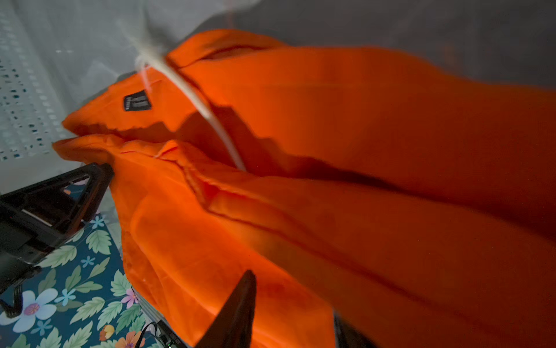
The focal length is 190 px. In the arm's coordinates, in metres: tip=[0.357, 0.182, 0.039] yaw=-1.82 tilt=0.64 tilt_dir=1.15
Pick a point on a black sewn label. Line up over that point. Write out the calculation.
Black sewn label: pixel (136, 102)
Going straight down, the gripper lands at: (287, 279)
Error right in the picture ≈ -0.155 m
Error up in the picture ≈ 0.072 m
Picture right, in the arm's axes = (cos(yaw), sin(yaw)) = (cos(-1.82), sin(-1.82)) = (-0.247, -0.969)
Picture up, in the arm's axes = (-sin(yaw), cos(yaw)) = (0.969, -0.247)
Move = error right · picture right + error up · picture up = -0.155 · (-0.247, -0.969) + 0.072 · (0.969, -0.247) = (0.108, 0.132) m
Goal = tip + move = (0.357, 0.182) + (0.108, 0.132) = (0.465, 0.314) m
Length of the move = √(0.108² + 0.132²) = 0.171 m
Lined up to begin with (within 0.02 m)? 0.171 ≥ 0.02, so no
